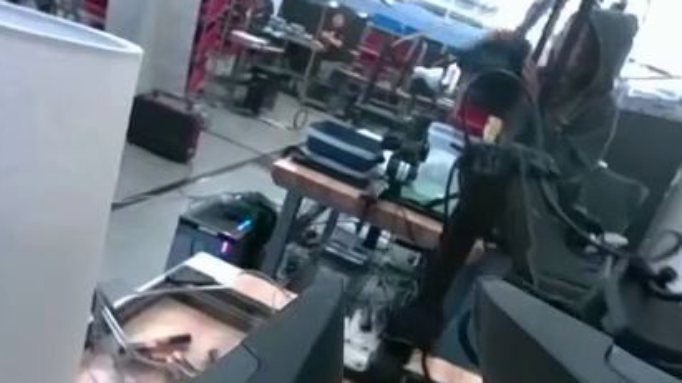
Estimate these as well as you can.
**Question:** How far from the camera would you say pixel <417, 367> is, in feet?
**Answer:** about 2.8 feet

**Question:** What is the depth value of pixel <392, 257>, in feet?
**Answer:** about 10.0 feet

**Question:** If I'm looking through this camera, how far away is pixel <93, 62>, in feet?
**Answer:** about 1.0 feet

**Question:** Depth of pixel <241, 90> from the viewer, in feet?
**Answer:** about 19.0 feet

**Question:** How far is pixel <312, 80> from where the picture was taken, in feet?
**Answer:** about 18.5 feet

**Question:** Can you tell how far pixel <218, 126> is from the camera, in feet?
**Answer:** about 17.7 feet

